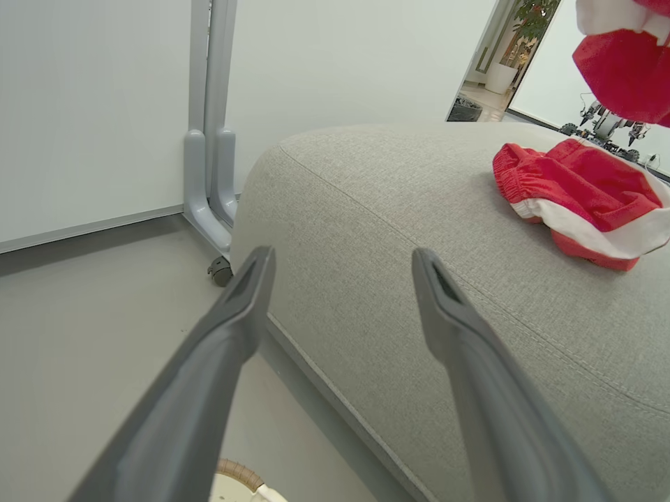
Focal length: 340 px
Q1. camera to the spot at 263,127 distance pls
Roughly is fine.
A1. 0.74 m

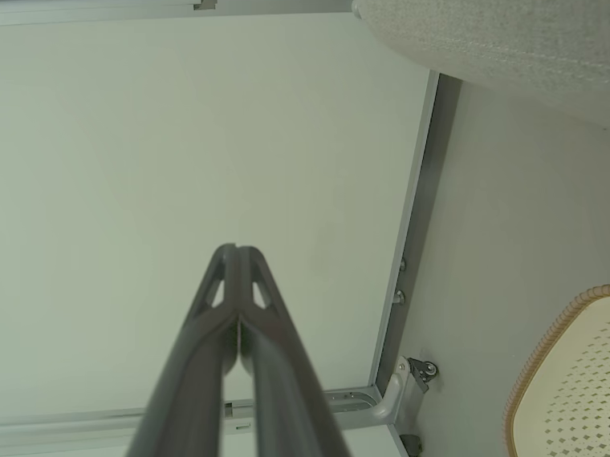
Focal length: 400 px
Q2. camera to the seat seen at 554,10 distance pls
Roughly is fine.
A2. 0.20 m

